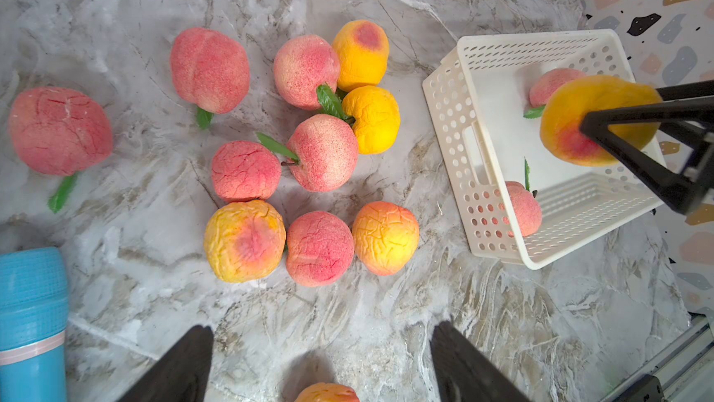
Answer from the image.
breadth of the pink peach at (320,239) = 6 centimetres
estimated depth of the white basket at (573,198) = 46 centimetres
